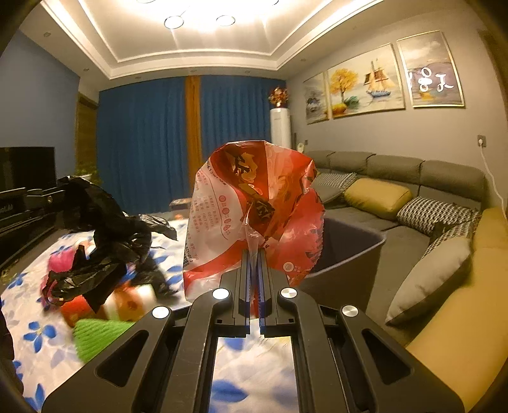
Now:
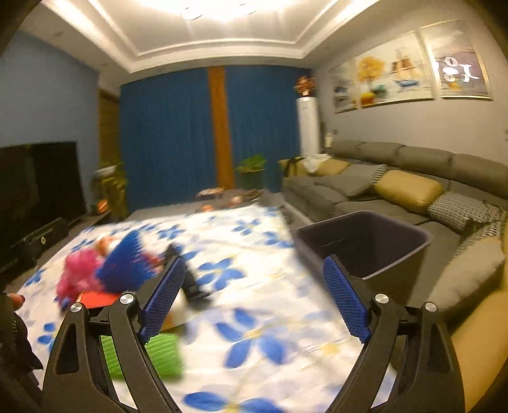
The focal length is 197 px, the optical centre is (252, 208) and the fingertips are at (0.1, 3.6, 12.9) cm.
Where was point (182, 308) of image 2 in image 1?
[152, 302]
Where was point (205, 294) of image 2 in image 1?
[173, 292]
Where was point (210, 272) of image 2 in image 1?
[178, 273]
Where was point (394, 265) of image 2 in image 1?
[339, 265]
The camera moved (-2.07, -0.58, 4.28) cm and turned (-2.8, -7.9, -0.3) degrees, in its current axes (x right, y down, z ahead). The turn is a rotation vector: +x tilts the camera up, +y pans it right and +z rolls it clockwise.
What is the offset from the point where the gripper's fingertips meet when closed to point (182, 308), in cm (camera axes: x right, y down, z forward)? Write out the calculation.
Match in image 1: (152, 302)
Lens distortion: too large to triangulate
Depth: about 23.9 cm
Right of the camera: about -9.9 cm
Down from the camera: about 14.1 cm
From the fingertips = (right, down, depth) - fingertips = (-9.9, 14.1, 23.9) - (0.1, 3.6, 12.9) = (-10.0, 10.5, 11.0) cm
Would the fingertips close on that exact spot? no
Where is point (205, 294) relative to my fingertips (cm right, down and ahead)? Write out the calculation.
Match in image 1: (173, 292)
Lens distortion: too large to triangulate
Depth: about 29.3 cm
Right of the camera: about -7.7 cm
Down from the camera: about 14.2 cm
From the fingertips = (right, down, depth) - fingertips = (-7.7, 14.2, 29.3) - (0.1, 3.6, 12.9) = (-7.8, 10.6, 16.4) cm
Would the fingertips close on that exact spot? no
